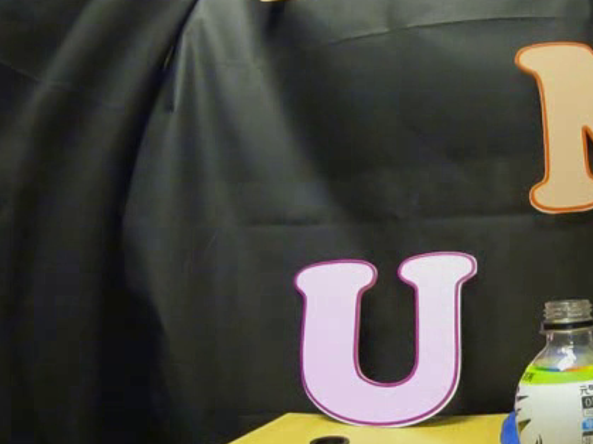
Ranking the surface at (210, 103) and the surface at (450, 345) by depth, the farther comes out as the surface at (210, 103).
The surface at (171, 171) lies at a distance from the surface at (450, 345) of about 23.7 inches.
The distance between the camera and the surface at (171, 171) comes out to 32.9 inches.
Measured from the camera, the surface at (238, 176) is 31.6 inches away.
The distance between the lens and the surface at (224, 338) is 29.6 inches.
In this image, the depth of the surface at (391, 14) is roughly 29.9 inches.
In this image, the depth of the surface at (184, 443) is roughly 29.8 inches.
